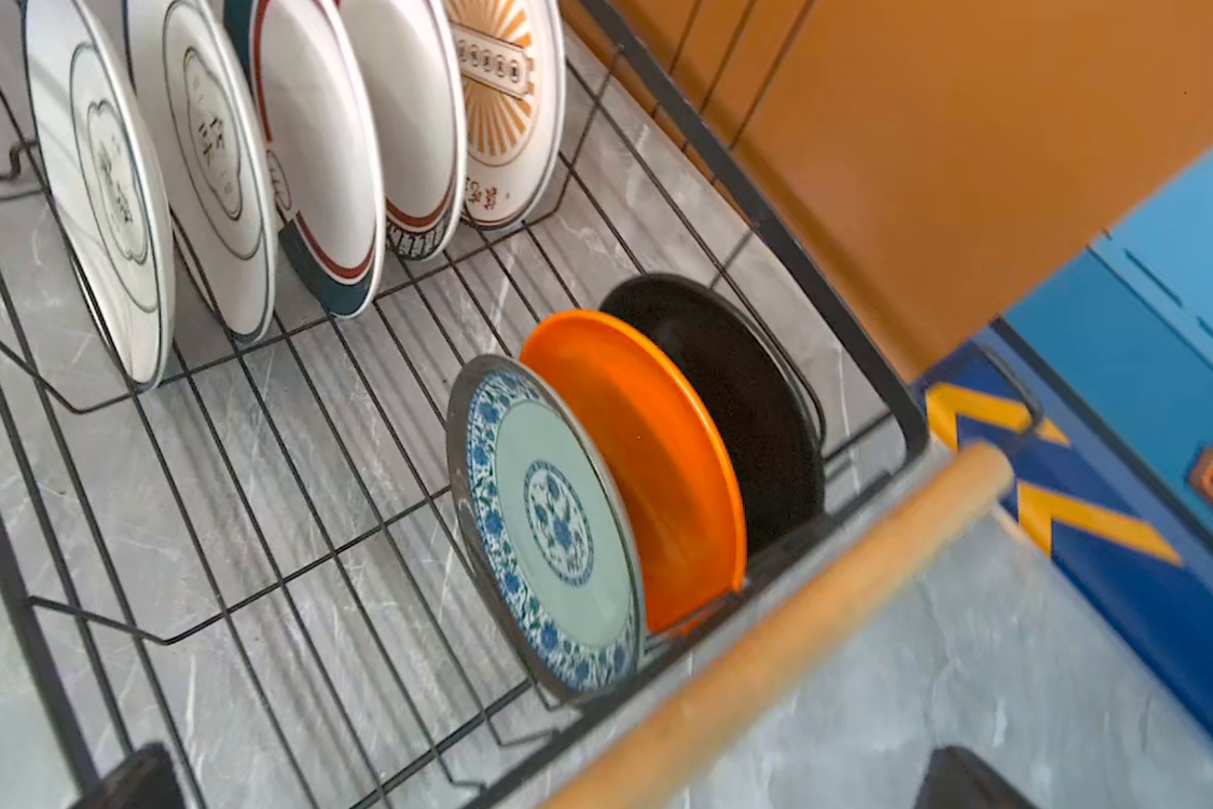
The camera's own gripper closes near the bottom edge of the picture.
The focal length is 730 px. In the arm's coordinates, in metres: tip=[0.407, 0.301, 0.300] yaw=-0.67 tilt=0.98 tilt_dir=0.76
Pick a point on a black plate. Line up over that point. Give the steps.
Black plate: at (748, 394)
Going straight down, the gripper lands at: (430, 795)
Error right in the image ≈ 0.115 m
Error up in the image ≈ 0.138 m
Image right, in the arm's axes = (cos(yaw), sin(yaw)) = (cos(-0.67), sin(-0.67)) = (0.784, -0.621)
Image up, in the arm's axes = (-sin(yaw), cos(yaw)) = (0.621, 0.784)
Move = error right × image right + error up × image up = 0.115 × (0.784, -0.621) + 0.138 × (0.621, 0.784) = (0.176, 0.037) m
New position = tip + move = (0.407, 0.301) + (0.176, 0.037) = (0.583, 0.338) m
Distance to move = √(0.176² + 0.037²) = 0.180 m
Lined up before the move (within 0.02 m)? 0.180 ≥ 0.02, so no
